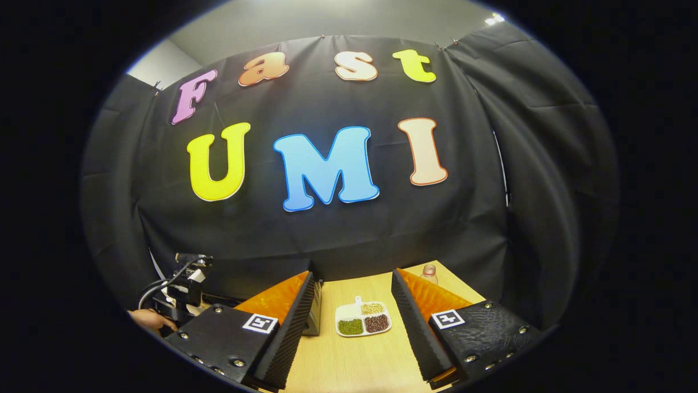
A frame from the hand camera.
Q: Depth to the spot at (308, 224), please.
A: It's roughly 61.5 centimeters from the lens.
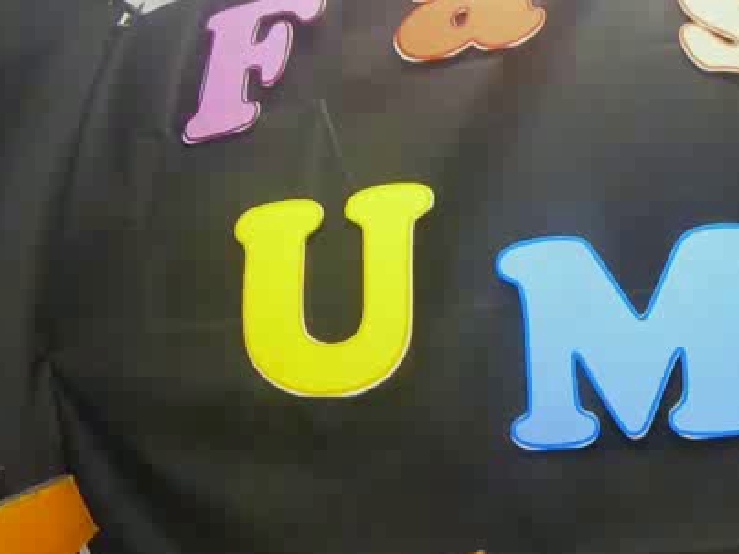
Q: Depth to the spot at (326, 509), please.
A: It's roughly 78.9 centimeters from the lens.
